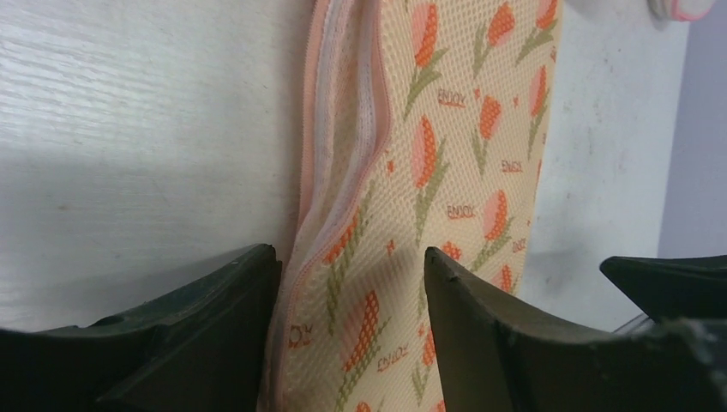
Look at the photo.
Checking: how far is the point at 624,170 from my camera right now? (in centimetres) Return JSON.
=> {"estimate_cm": 45.0}
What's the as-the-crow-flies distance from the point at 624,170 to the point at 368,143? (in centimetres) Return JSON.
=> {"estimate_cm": 45.3}
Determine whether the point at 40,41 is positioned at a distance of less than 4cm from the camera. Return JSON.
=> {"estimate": false}
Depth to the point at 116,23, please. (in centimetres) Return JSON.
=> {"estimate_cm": 11.1}
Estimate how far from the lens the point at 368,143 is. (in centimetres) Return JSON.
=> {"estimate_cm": 13.1}
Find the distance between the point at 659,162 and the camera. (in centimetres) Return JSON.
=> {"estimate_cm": 56.0}
